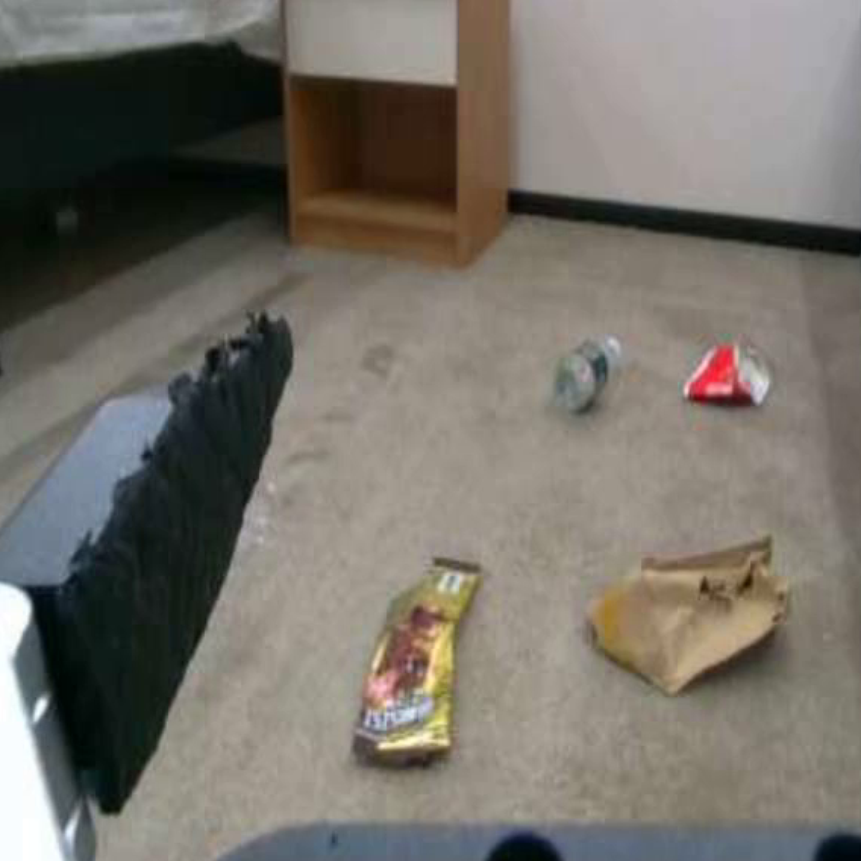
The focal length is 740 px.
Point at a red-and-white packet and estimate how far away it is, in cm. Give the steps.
Pixel: (731, 373)
Opposite edges: (691, 373), (770, 373)
Size in the image = 770 - 691 = 79 px
Physical size ≈ 12.3 cm
Depth = focal length × physical size / size in the image = 740 × 12.3 / 79 = 115.2 cm
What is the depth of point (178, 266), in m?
1.473
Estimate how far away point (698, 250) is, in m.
1.673
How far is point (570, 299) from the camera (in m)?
1.403
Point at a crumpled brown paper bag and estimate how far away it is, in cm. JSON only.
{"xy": [691, 611], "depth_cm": 65.7}
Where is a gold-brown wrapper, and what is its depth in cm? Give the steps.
Pixel: (417, 664)
Opposite edges: (373, 654), (455, 668)
Size in the image = √((455 - 373)² + (668 - 654)²) = 83 px
Physical size ≈ 7.3 cm
Depth = focal length × physical size / size in the image = 740 × 7.3 / 83 = 65.1 cm
